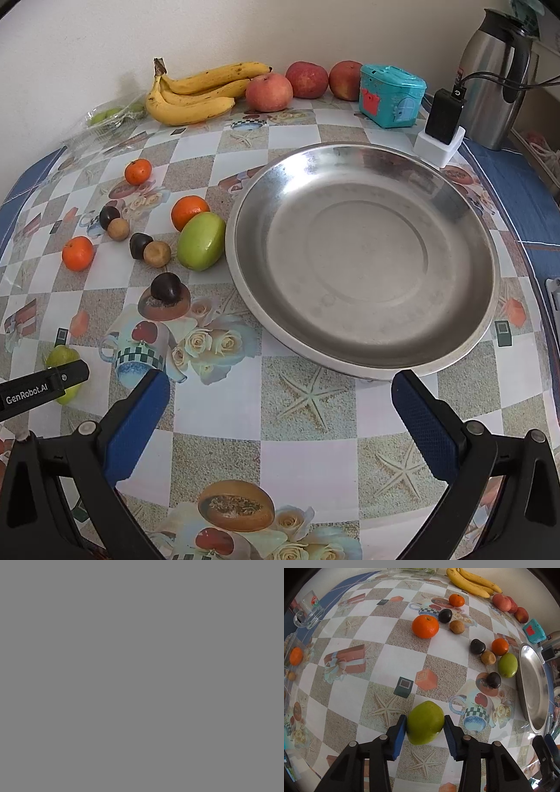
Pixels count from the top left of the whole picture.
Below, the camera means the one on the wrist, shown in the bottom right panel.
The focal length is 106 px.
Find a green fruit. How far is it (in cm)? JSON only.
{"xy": [424, 723], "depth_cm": 9.6}
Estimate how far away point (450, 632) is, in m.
0.160
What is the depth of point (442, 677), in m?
0.143
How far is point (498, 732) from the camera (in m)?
0.139
